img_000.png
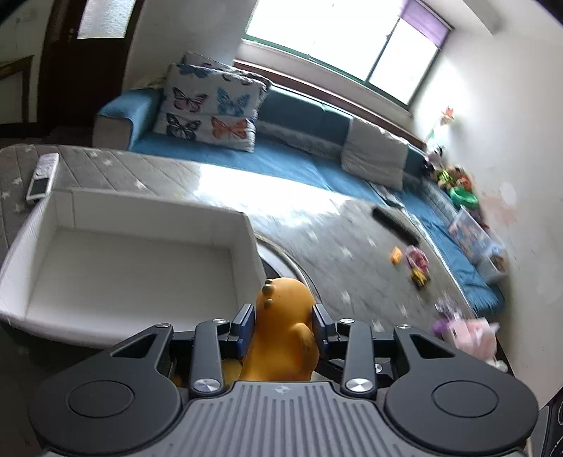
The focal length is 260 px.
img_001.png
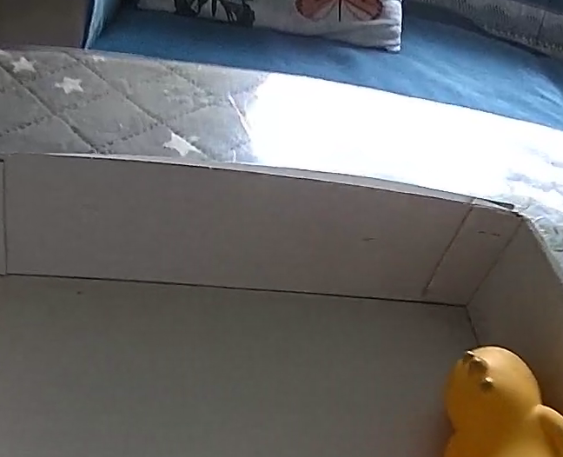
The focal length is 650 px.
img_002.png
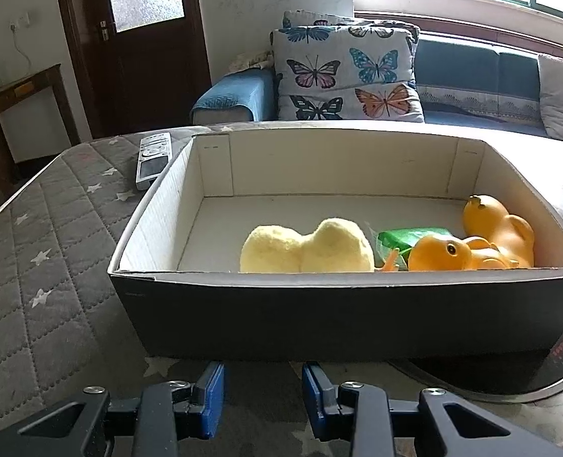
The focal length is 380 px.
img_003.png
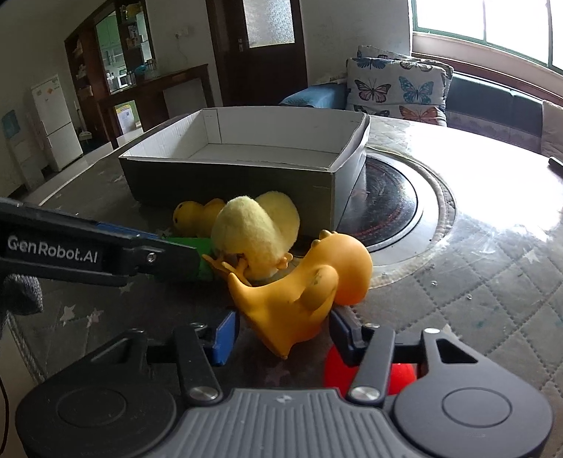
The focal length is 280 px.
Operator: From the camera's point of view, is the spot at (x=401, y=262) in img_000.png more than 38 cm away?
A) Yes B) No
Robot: A
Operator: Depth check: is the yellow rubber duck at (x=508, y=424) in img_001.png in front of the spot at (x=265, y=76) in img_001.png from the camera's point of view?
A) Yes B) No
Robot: A
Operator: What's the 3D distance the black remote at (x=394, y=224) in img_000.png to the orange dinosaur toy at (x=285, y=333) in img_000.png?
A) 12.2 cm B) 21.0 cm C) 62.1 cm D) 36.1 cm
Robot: C
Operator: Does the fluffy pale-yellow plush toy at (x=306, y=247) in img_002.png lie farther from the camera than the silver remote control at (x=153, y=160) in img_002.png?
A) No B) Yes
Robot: A
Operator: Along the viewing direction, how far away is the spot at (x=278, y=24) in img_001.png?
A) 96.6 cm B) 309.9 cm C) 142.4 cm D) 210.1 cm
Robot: C
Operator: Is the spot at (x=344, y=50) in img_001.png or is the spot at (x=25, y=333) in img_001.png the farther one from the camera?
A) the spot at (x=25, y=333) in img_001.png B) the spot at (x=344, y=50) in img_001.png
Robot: B
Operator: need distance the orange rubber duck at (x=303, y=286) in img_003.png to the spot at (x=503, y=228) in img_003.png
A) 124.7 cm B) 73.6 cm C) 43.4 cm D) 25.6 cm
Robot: D
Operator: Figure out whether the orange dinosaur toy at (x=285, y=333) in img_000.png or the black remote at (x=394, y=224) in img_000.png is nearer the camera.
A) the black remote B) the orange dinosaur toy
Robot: B
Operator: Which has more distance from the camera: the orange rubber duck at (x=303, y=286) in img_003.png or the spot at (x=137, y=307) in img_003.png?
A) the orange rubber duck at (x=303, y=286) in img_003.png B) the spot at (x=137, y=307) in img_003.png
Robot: B
